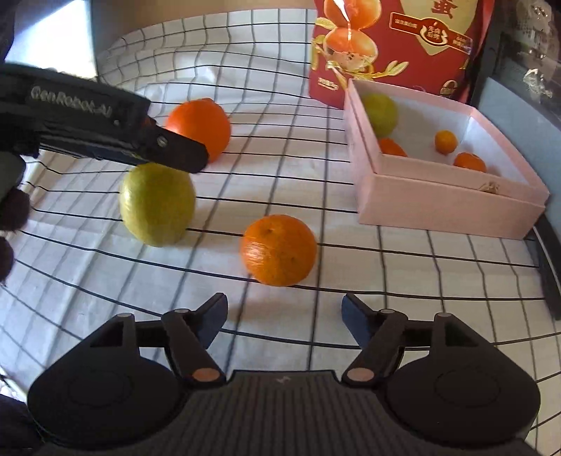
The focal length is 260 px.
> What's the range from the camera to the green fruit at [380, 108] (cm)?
~26.6 centimeters
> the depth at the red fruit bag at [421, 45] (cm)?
~23.7 centimeters
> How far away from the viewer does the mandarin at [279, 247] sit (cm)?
~14.5 centimeters
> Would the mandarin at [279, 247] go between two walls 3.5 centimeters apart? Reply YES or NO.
NO
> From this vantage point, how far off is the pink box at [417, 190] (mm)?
~175 millimeters
